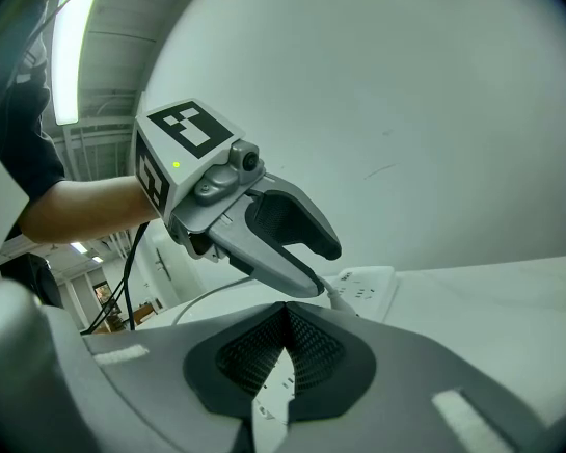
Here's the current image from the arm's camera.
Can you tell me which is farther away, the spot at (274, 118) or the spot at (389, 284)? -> Of the spot at (274, 118) and the spot at (389, 284), the one farther from the camera is the spot at (274, 118).
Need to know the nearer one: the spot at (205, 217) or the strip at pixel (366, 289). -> Between the strip at pixel (366, 289) and the spot at (205, 217), the nearer to the camera turns out to be the spot at (205, 217).
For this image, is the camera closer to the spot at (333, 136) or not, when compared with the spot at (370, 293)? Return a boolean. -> False
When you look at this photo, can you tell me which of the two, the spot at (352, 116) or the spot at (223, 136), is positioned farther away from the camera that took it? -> Out of the spot at (352, 116) and the spot at (223, 136), the one further from the camera is the spot at (352, 116).
